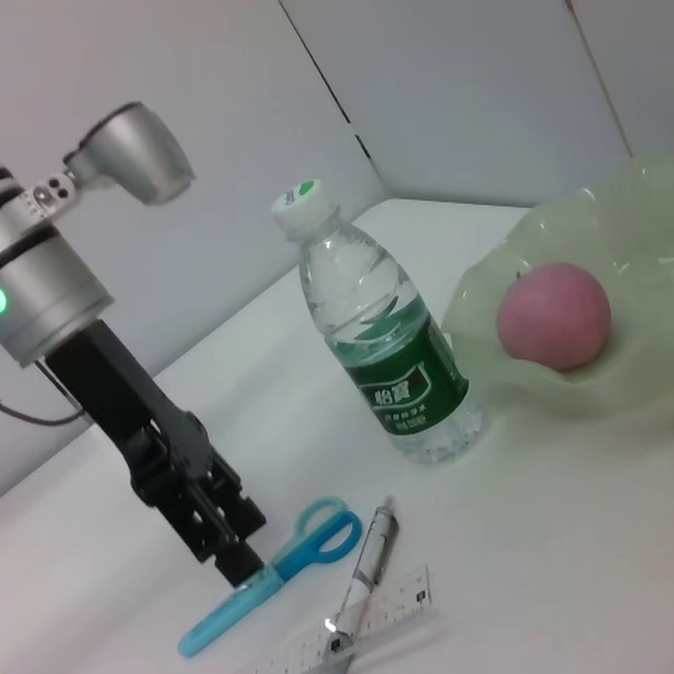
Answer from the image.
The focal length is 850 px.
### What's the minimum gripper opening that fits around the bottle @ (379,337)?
0.059 m

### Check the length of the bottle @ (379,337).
0.182 m

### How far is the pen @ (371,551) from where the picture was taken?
0.458 m

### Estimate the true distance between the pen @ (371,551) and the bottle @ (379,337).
0.115 m

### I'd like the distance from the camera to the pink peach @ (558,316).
0.481 m

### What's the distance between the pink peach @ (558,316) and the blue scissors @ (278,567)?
0.216 m

